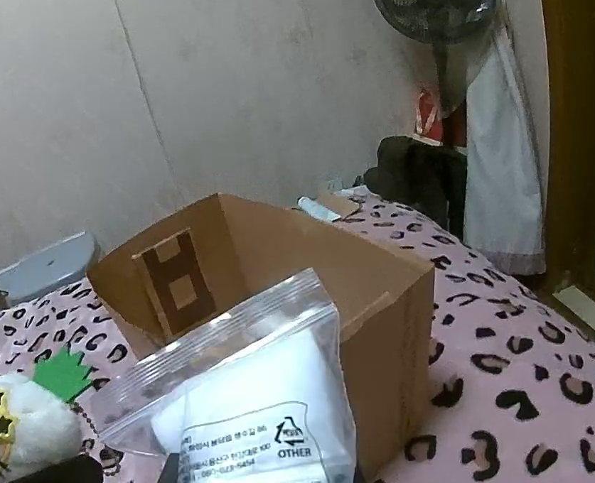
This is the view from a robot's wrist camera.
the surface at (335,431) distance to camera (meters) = 0.09
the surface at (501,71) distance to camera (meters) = 1.11
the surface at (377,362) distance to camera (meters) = 0.24
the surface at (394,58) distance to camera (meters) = 1.41
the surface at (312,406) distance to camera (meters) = 0.10
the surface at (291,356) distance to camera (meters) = 0.11
